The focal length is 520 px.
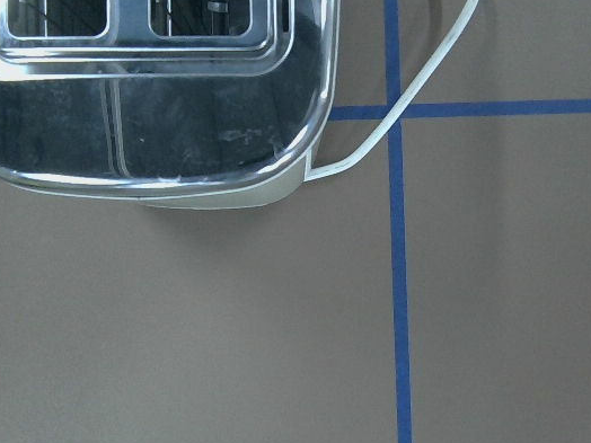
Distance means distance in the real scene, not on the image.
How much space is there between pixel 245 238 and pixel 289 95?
19.4cm

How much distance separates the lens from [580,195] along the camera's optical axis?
0.372 meters

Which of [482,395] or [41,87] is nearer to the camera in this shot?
[41,87]

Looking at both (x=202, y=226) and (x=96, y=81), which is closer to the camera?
(x=96, y=81)

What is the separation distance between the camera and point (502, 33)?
1.223ft

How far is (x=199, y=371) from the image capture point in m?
0.374

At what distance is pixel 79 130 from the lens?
192 mm

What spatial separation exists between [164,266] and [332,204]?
128 millimetres

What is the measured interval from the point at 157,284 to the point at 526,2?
331 mm

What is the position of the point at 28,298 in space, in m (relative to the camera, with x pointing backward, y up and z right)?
(-0.375, -0.055, -0.191)

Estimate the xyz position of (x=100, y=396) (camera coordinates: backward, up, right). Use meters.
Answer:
(-0.374, -0.125, -0.139)

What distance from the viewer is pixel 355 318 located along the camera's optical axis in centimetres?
37.3

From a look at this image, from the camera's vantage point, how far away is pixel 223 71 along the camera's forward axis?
191 mm

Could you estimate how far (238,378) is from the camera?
37.3 centimetres

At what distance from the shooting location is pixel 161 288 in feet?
1.228

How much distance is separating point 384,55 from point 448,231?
134 millimetres

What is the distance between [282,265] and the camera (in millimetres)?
374

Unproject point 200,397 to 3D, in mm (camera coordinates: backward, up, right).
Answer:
(-374, -126, -68)

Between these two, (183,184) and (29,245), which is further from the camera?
(29,245)

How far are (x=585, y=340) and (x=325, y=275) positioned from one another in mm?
192

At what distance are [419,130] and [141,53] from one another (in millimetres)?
232
